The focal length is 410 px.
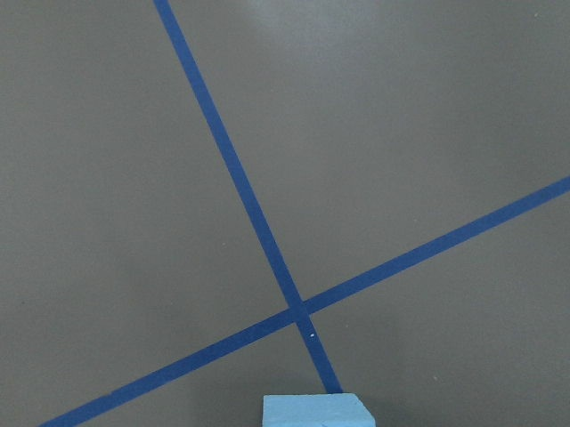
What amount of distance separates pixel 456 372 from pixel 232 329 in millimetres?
153

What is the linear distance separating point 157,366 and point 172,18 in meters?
0.25

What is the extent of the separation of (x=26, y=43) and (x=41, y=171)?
0.326ft

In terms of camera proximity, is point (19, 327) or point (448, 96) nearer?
point (19, 327)

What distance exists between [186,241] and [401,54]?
211 millimetres

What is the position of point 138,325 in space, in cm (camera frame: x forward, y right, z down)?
(27.4, -9.7, 7.3)

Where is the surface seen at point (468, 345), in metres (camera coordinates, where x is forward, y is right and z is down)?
(0.280, 0.124, 0.088)

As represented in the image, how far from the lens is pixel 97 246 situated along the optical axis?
0.28 metres

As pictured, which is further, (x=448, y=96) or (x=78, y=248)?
(x=448, y=96)

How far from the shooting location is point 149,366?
27.1 centimetres

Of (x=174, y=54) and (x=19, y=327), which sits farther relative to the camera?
(x=174, y=54)

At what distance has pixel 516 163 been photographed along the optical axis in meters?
0.30

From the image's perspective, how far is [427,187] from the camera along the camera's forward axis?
0.30 meters

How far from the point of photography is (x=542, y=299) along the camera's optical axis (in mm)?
286

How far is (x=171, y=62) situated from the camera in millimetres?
305

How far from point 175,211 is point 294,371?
0.14 meters

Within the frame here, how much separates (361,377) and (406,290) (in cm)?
6.6

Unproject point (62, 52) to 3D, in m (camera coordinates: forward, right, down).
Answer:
(0.303, -0.163, -0.119)

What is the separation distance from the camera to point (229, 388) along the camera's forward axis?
0.27 m

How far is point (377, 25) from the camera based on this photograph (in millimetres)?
316

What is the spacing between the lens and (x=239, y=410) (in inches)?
10.56
